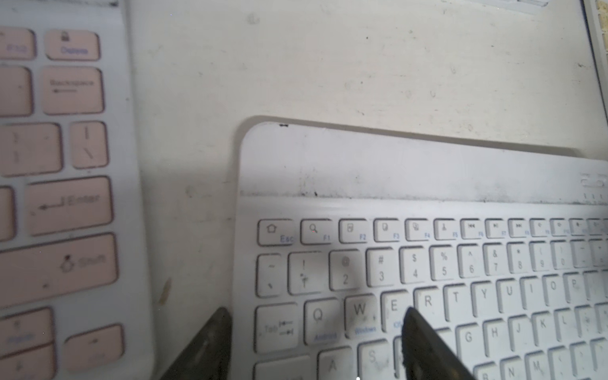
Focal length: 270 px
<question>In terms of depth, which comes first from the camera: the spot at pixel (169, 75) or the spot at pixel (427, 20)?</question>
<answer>spot at pixel (169, 75)</answer>
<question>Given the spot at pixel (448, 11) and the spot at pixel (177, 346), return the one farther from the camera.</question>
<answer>spot at pixel (448, 11)</answer>
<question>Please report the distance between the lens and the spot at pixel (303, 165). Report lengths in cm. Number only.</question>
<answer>10.6</answer>
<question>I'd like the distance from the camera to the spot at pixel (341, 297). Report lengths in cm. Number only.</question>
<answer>10.3</answer>
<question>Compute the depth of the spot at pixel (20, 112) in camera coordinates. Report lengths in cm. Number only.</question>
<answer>8.0</answer>
